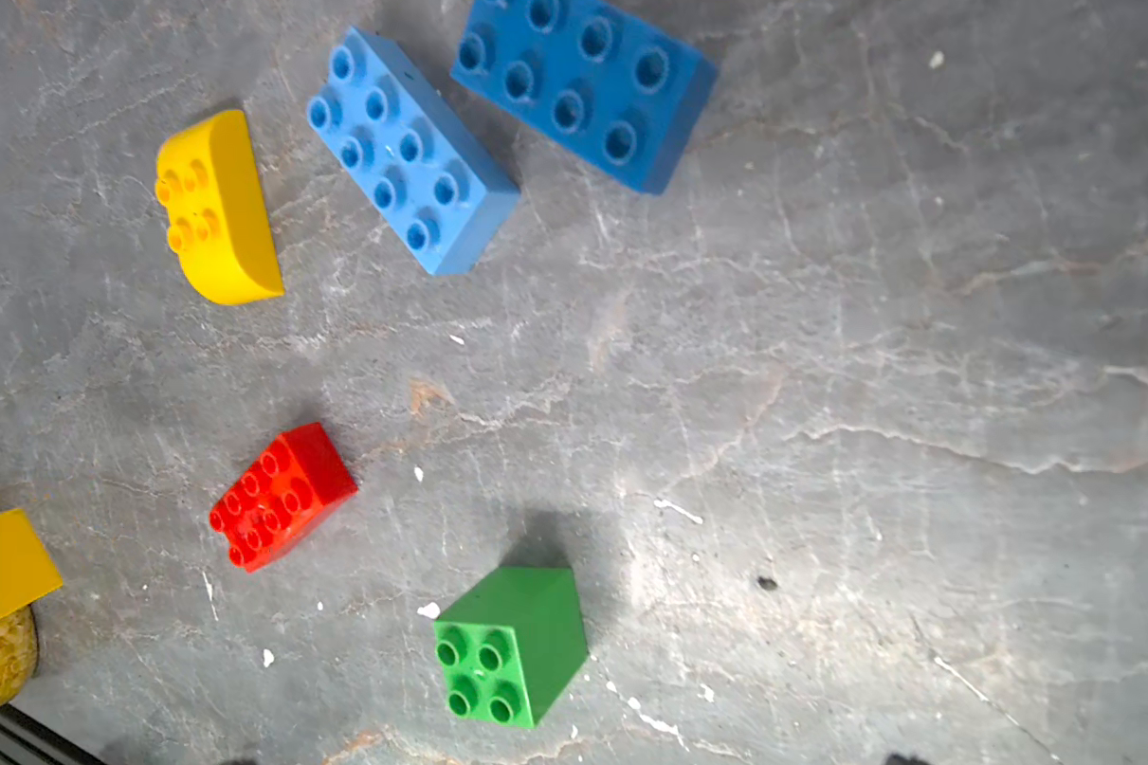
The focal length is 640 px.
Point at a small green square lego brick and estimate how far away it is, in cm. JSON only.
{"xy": [508, 632], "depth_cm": 18.7}
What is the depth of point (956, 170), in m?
0.144
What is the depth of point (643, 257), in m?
0.181
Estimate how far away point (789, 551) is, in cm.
18.3
